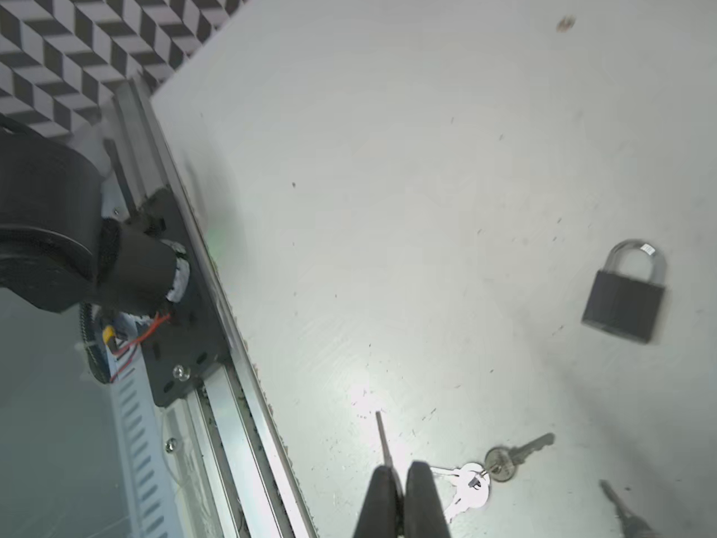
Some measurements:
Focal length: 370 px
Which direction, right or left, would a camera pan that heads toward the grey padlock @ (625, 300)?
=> right
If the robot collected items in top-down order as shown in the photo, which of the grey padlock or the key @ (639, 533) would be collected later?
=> the key
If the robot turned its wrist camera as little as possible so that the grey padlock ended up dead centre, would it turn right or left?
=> right
